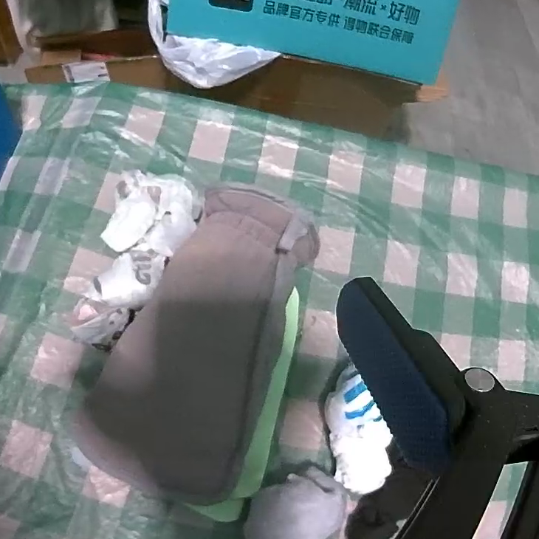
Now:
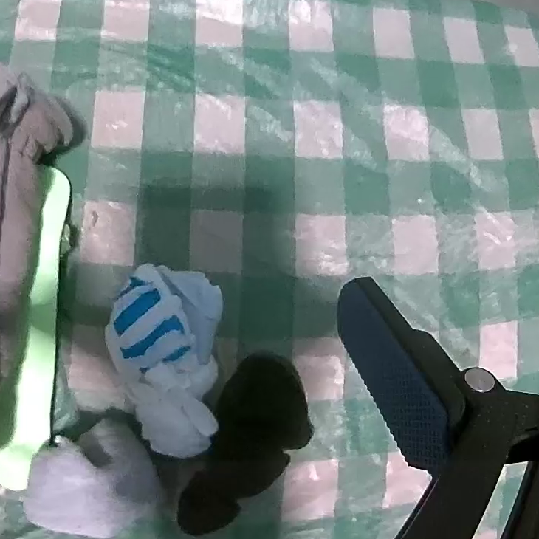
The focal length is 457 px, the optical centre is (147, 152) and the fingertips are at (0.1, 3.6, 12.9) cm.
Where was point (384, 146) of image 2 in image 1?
[500, 290]
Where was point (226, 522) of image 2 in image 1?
[386, 537]
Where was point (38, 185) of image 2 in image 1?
[289, 293]
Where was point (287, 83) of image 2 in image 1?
[446, 239]
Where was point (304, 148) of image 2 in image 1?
[452, 287]
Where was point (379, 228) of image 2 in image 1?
[491, 347]
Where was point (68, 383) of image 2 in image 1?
[278, 441]
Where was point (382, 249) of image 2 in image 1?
[490, 361]
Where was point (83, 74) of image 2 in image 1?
[310, 211]
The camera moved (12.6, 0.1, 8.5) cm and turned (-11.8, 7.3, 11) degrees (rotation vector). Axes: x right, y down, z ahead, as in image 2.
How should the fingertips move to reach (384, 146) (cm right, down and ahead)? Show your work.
Match in image 1: (500, 290)
Lens distortion: too large to triangulate
Depth by eye ≈ 25.0 cm
Right of the camera ≈ 14.3 cm
Down from the camera ≈ -0.4 cm
From the fingertips = (right, down, depth) − fingertips = (14.3, -0.4, 25.0) − (0.1, 3.6, 12.9) = (14.2, -4.0, 12.1) cm
Between the fingers? no
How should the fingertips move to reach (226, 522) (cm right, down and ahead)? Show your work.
Match in image 1: (386, 537)
Lens distortion: too large to triangulate
Depth by eye ≈ 15.0 cm
Right of the camera ≈ 3.5 cm
Down from the camera ≈ 16.3 cm
From the fingertips = (right, down, depth) − fingertips = (3.5, 16.3, 15.0) − (0.1, 3.6, 12.9) = (3.4, 12.7, 2.1) cm
Between the fingers? no
